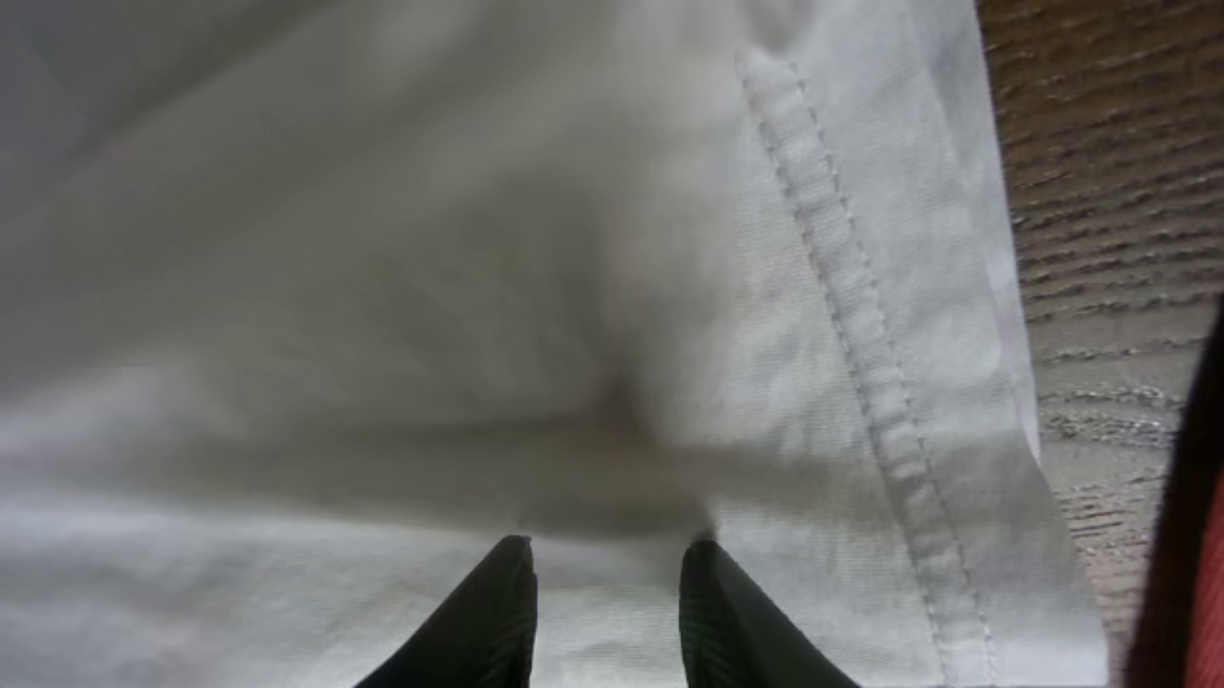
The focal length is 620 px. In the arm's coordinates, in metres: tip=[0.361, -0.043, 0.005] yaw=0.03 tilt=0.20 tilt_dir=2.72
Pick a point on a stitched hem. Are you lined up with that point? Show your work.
Stitched hem: at (861, 362)
Spot straight below the gripper: (617, 524)
Gap right in the picture ≈ 0.036 m
Gap up in the picture ≈ 0.032 m
Picture right, in the arm's axes = (cos(yaw), sin(yaw)) = (cos(0.03), sin(0.03)) = (1.000, 0.030)
Picture up, in the arm's axes = (-sin(yaw), cos(yaw)) = (-0.030, 1.000)
Move = gap right × picture right + gap up × picture up = 0.036 × (1.000, 0.030) + 0.032 × (-0.030, 1.000) = (0.035, 0.033) m
Target = tip + move = (0.361, -0.043) + (0.035, 0.033) = (0.396, -0.010) m
Length of the move = √(0.035² + 0.033²) = 0.048 m
Lined up (within 0.02 m)? 0.048 ≥ 0.02, so no
